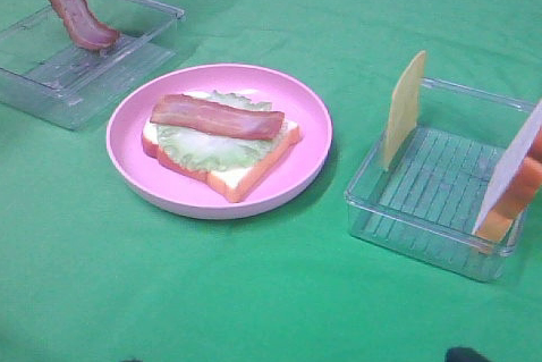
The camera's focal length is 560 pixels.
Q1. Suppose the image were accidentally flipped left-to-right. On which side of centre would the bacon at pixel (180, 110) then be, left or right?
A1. Right.

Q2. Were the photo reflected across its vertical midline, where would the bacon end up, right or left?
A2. Right.

